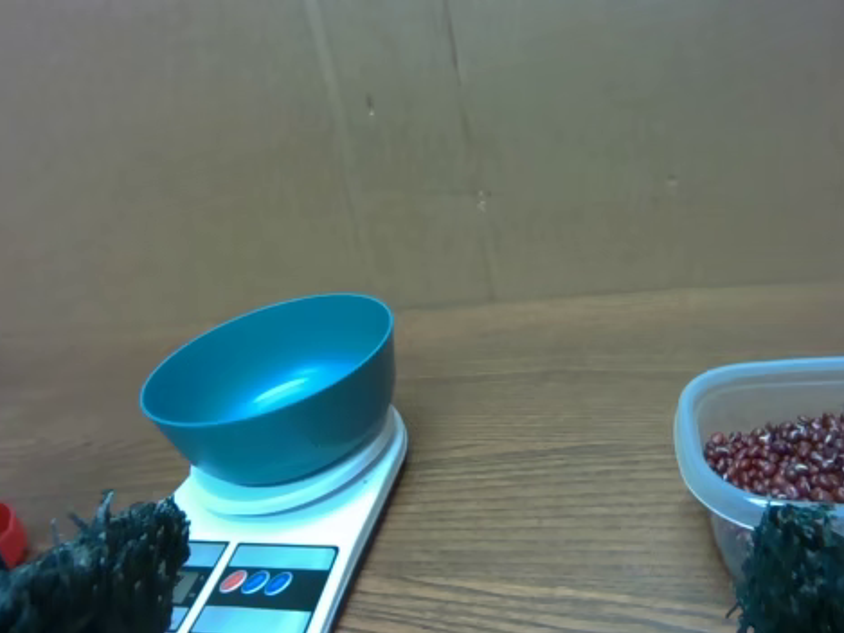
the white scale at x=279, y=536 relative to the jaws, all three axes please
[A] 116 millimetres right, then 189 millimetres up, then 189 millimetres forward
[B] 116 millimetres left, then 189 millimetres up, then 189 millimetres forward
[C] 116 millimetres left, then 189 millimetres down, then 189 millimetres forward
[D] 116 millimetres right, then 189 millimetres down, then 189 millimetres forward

C

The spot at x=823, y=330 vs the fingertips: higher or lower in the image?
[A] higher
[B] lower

A

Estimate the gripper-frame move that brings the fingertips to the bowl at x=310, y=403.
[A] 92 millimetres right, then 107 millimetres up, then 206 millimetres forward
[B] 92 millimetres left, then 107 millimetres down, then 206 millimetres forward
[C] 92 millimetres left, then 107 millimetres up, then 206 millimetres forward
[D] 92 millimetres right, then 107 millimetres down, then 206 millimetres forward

B

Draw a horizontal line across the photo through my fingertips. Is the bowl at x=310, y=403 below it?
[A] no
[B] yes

A

